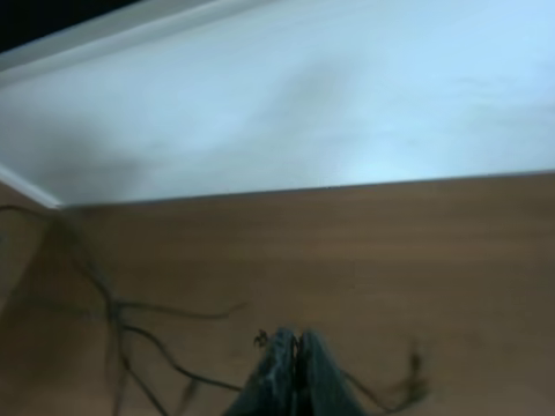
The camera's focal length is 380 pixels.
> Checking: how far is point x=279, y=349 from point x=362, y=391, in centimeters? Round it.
50
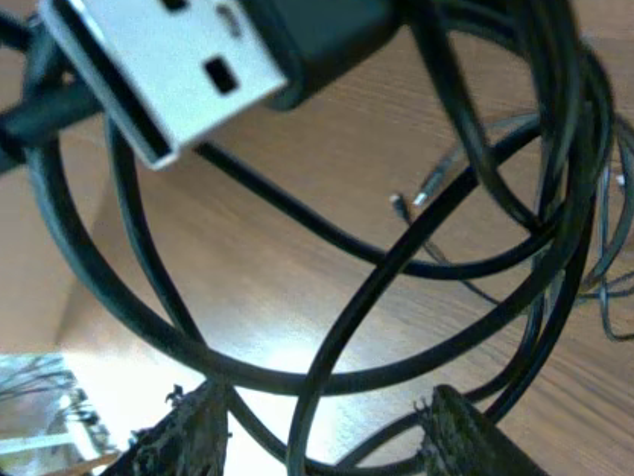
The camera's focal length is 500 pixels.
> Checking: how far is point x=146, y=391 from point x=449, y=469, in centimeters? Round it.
70
